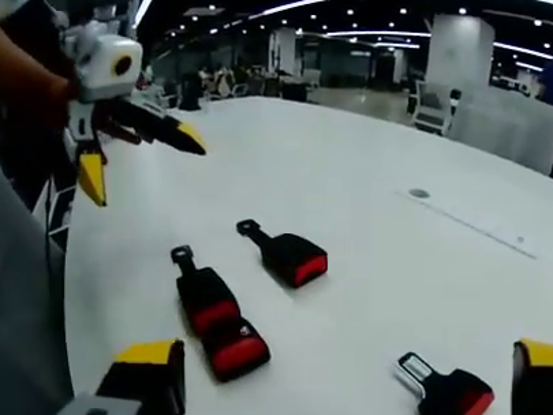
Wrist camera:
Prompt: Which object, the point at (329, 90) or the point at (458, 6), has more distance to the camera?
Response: the point at (329, 90)

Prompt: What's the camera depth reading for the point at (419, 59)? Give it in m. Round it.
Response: 5.1 meters

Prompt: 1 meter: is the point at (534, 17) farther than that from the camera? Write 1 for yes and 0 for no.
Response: 1

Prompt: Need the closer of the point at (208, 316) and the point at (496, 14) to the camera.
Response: the point at (208, 316)

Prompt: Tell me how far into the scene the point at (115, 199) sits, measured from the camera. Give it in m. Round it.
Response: 0.5 meters

